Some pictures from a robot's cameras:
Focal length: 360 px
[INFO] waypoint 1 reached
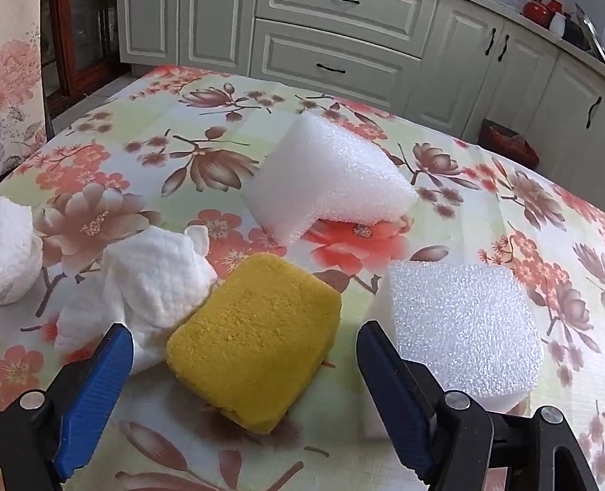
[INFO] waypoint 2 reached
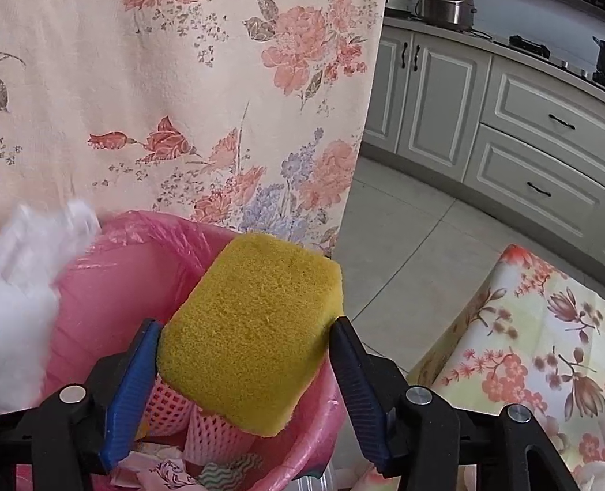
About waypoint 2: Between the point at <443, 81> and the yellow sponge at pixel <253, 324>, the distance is 164.3 cm.
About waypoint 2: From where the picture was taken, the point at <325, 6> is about 36.4 cm away.
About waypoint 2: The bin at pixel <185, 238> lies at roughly 27.6 cm from the camera.
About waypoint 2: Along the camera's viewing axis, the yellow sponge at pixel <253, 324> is 10.9 cm out.
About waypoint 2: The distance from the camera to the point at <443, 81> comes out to 140.6 cm.
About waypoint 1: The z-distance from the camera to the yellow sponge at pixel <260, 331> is 13.0 cm.
